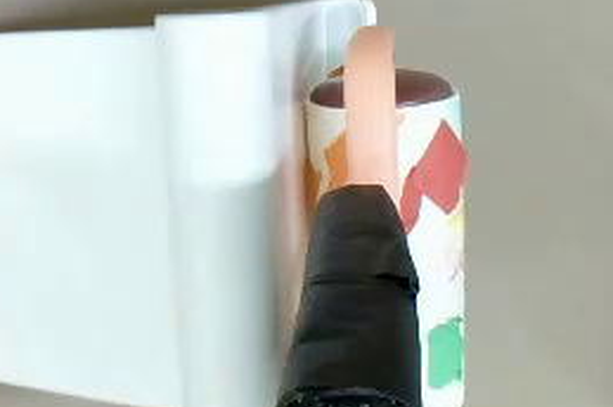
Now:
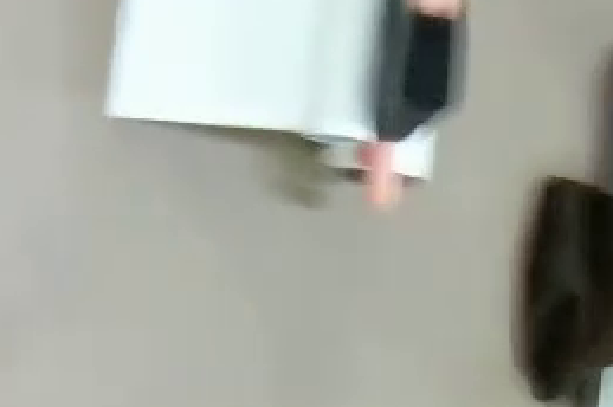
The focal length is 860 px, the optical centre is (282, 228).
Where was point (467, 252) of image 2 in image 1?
[570, 315]
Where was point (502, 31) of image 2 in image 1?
out of view
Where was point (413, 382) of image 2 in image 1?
out of view
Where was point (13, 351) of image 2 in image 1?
out of view
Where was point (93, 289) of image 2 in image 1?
out of view
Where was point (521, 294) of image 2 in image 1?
out of view
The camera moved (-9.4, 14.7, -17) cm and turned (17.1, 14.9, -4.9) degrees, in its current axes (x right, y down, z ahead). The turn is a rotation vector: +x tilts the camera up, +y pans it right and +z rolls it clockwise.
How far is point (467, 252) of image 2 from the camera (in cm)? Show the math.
Same point in image 1: (570, 315)
Lens distortion: too large to triangulate
Depth by eye ≈ 54.4 cm
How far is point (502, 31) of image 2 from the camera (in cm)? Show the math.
Same point in image 1: out of view, so can't triangulate
Depth by eye ≈ 56.0 cm
